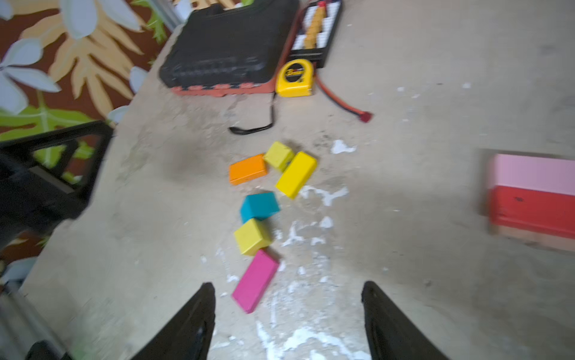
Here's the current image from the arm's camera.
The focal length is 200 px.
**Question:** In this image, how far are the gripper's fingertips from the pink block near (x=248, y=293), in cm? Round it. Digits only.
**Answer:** 16

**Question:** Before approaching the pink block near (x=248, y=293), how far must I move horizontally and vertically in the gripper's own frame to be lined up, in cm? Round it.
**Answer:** 4 to the left, 13 down

